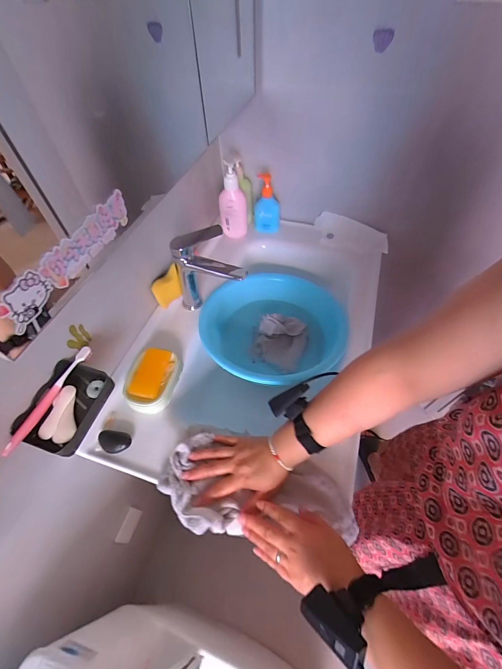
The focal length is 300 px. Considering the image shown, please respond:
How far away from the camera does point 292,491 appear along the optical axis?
503 mm

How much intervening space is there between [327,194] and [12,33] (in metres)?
1.025

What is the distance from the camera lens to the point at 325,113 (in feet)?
2.631

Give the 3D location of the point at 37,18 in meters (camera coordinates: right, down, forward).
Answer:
(-0.532, -0.786, 0.741)

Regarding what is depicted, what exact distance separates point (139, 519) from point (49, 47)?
134.8 centimetres

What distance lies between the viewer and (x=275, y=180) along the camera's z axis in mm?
1083

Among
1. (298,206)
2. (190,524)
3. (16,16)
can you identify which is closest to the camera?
(190,524)

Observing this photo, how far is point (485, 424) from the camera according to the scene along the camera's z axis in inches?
11.61

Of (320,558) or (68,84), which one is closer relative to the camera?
(320,558)

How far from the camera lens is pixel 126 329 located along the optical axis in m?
0.702

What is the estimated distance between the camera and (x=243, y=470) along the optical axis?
1.660 feet

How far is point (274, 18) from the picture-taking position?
44.2 cm

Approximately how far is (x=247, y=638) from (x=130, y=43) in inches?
72.52

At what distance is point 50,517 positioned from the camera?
2.463ft

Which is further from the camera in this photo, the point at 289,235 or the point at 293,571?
the point at 289,235

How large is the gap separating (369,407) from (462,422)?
104 millimetres

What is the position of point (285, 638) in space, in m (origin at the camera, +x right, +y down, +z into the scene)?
(0.124, 1.106, 1.081)

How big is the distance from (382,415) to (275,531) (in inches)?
8.97

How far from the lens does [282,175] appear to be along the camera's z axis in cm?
106.6

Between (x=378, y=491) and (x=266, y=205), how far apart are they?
0.790 m

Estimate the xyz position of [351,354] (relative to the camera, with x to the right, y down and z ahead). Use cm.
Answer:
(24.4, 4.9, 72.0)

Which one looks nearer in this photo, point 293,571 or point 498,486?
point 498,486

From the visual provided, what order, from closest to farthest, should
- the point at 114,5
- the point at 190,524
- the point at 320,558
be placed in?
the point at 320,558 → the point at 190,524 → the point at 114,5
